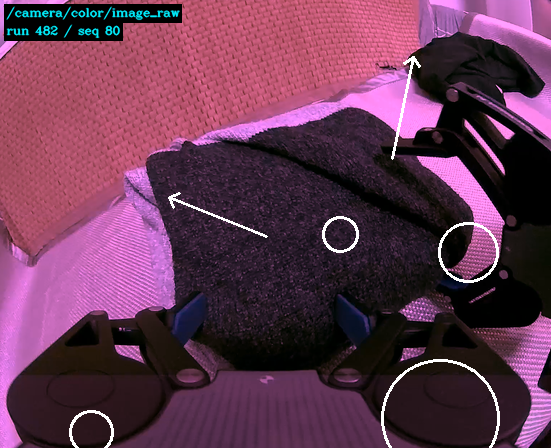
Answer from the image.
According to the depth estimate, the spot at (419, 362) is 0.059 metres from the camera.
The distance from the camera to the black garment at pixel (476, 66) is 0.251 metres.
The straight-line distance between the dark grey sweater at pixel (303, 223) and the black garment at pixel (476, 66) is 0.364 metres.
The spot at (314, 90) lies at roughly 0.402 metres from the camera.
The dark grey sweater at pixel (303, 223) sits 0.155 metres from the camera.
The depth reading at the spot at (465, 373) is 0.049 metres.
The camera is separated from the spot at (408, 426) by 0.037 metres.
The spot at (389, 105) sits 0.330 metres from the camera.
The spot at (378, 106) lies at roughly 0.333 metres from the camera.
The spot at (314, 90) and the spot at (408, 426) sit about 0.450 metres from each other.
